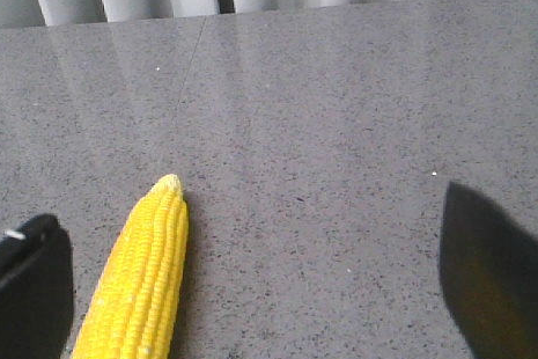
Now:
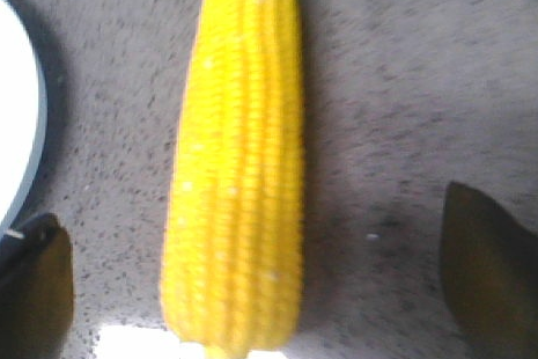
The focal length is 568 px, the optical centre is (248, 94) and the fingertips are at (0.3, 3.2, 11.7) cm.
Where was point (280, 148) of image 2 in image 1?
[165, 284]
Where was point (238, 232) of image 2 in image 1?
[129, 322]
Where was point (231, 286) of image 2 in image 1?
[119, 353]
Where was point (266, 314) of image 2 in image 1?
out of view
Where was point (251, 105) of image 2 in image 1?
[151, 257]
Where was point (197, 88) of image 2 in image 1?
[117, 250]
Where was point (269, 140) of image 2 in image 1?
[158, 278]
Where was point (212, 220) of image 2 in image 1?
[113, 316]
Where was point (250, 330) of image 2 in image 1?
out of view
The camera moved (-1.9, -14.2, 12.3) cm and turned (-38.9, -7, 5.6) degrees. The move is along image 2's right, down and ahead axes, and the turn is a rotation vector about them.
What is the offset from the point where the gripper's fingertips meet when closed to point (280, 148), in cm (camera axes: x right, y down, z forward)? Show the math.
Same point in image 1: (165, 284)
Lens distortion: small
Corrected for the turn = (165, 284) rotated by (38.9, 7, -5.6) degrees = (236, -113)
Disparity in y = -113 - 148 = -261 px
Pixels from centre = -113 - 94 = -207 px
Depth = (focal length · move down - pixels from centre · move ahead) / disparity = (568 · (-14.2) - (-207) · 12.3) / (-261) = (-8065.6 - (-2546.1)) / (-261) = -5519.5 / (-261) = 21.1 cm
Right of the camera = (x - centre x) · depth / focal length = (280 - 248) · 21.1 / 568 = 1.2 cm
Down from the camera = (y - centre y) · depth / focal length = (148 - 94) · 21.1 / 568 = 2.0 cm
From the fingertips = (right, down, depth) - fingertips = (1.2, 2.0, 21.1) - (0.3, 3.2, 11.7) = (0.9, -1.2, 9.4) cm
If I closed now, would that point be between the fingertips? no
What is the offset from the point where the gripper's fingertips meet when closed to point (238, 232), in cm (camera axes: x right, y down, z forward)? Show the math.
Same point in image 1: (129, 322)
Lens distortion: small
Corrected for the turn = (129, 322) rotated by (38.9, 7, -5.6) degrees = (208, -74)
Disparity in y = -74 - 232 = -306 px
Pixels from centre = -74 - 94 = -168 px
Depth = (focal length · move down - pixels from centre · move ahead) / disparity = (568 · (-14.2) - (-168) · 12.3) / (-306) = (-8065.6 - (-2066.4)) / (-306) = -5999.2 / (-306) = 19.6 cm
Right of the camera = (x - centre x) · depth / focal length = (238 - 248) · 19.6 / 568 = -0.3 cm
Down from the camera = (y - centre y) · depth / focal length = (232 - 94) · 19.6 / 568 = 4.8 cm
From the fingertips = (right, down, depth) - fingertips = (-0.3, 4.8, 19.6) - (0.3, 3.2, 11.7) = (-0.6, 1.6, 7.9) cm
If I closed now, would that point be between the fingertips? no
